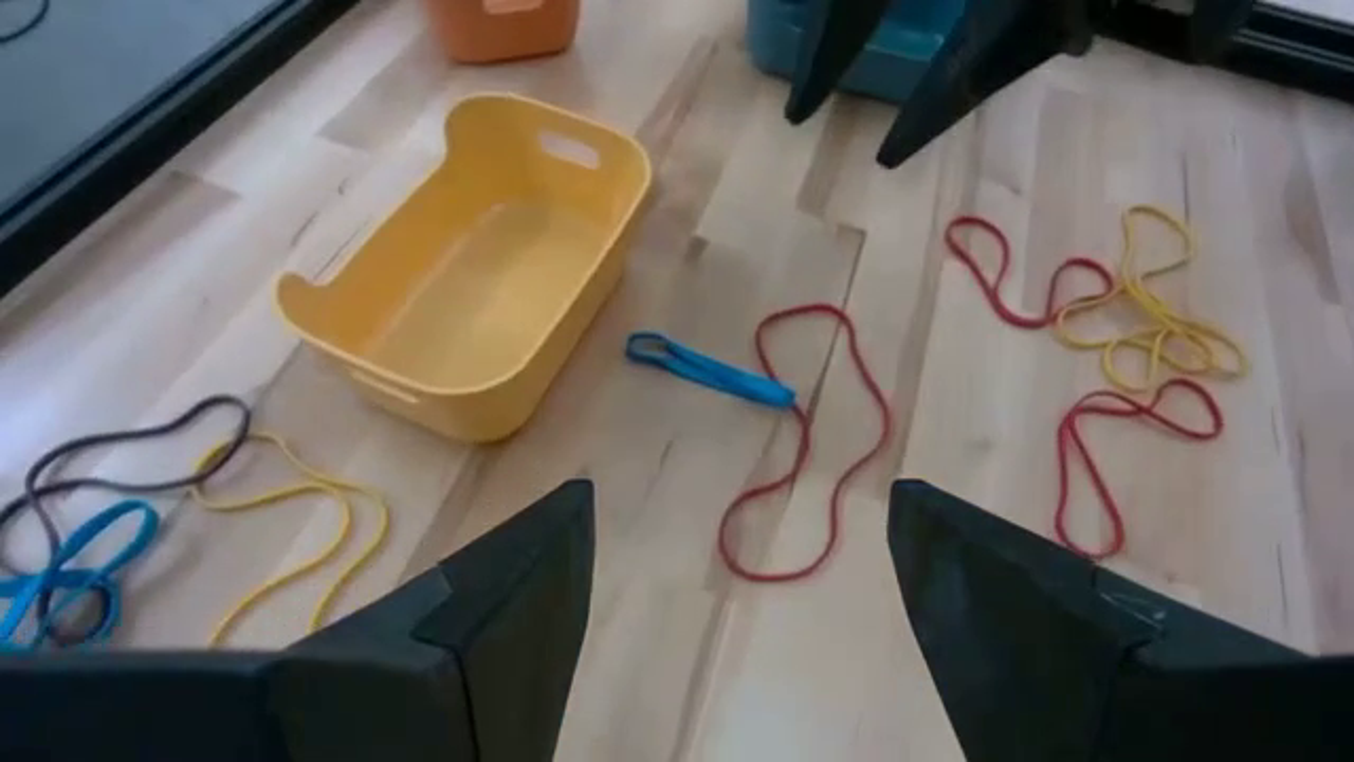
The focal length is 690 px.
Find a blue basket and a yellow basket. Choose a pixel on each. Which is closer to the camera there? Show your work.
Blue basket: at (881, 77), depth ~ 42.2 cm
Yellow basket: at (453, 314), depth ~ 31.8 cm
Comparison: 31.8 < 42.2
Closer: yellow basket
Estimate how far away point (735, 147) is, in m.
0.40
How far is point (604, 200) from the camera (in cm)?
33.9
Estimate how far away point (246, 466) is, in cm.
27.4
